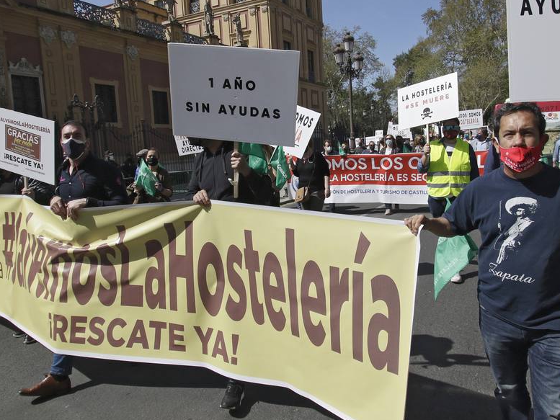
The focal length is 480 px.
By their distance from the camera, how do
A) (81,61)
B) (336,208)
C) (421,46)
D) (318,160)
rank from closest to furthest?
(318,160), (336,208), (81,61), (421,46)

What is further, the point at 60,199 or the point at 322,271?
the point at 60,199

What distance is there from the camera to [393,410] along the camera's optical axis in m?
2.39

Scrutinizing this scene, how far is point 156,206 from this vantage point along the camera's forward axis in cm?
338

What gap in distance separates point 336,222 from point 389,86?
69.9 metres

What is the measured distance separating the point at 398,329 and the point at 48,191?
4.81 metres

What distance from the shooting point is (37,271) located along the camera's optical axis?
386 centimetres

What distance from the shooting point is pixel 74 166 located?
3948mm

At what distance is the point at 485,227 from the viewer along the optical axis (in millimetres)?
2249

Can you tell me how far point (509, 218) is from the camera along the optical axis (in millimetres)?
2170

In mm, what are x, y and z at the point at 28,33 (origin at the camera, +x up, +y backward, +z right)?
(6240, -16796, -8855)

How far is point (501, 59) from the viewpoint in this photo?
4553cm

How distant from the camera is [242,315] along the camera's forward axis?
3.06m

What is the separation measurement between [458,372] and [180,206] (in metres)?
2.32

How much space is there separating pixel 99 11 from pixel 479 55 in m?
37.9

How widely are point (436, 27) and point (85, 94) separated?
42068 mm

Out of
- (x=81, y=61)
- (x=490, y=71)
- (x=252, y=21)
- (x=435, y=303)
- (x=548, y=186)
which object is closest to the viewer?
(x=548, y=186)

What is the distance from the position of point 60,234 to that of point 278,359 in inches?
78.0

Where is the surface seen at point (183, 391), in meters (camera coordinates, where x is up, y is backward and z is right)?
(-1.30, -3.57, -0.69)

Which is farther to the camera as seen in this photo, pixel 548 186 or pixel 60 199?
pixel 60 199

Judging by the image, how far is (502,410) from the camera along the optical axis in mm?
2492

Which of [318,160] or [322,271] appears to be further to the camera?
[318,160]

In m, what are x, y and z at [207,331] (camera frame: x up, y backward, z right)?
(-0.79, -3.24, -0.48)
